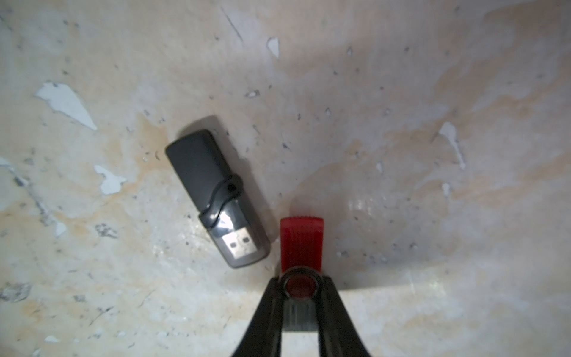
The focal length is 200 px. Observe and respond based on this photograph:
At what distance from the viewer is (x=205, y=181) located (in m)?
0.077

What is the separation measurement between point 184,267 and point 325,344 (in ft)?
0.231

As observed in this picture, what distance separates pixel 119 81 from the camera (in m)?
0.073

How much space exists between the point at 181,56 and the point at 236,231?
0.064 meters

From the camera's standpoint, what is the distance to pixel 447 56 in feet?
0.232

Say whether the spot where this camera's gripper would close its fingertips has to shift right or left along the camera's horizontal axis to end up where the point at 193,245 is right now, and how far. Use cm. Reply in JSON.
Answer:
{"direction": "left", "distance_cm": 5.0}

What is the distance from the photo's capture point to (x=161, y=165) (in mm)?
82

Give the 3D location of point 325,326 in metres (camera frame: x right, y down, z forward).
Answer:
(0.013, 0.051, 0.073)

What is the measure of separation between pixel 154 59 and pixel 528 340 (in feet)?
0.729

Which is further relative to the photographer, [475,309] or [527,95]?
[475,309]

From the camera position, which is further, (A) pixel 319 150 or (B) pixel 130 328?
(B) pixel 130 328

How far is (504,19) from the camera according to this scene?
0.221ft

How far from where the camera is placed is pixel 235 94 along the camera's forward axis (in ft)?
0.244

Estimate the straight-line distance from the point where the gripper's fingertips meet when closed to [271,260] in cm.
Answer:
1.9

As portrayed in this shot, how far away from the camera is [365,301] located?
10.3 centimetres

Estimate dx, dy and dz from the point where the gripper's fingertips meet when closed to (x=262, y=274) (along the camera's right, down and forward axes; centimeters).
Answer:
(-1.9, -0.6, 0.4)

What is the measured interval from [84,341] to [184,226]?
96 millimetres

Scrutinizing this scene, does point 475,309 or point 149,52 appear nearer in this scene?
point 149,52

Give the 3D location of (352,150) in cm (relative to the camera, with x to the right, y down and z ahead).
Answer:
(2.5, -0.9, 8.0)

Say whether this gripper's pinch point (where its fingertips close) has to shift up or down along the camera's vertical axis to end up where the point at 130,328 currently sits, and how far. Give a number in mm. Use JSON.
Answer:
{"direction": "down", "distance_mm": 27}

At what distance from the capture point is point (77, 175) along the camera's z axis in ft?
0.273

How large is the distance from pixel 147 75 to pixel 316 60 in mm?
61

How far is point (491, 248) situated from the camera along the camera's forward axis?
0.094 m

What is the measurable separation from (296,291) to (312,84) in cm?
7.9

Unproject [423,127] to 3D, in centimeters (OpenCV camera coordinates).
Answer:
(5.2, -1.7, 7.8)
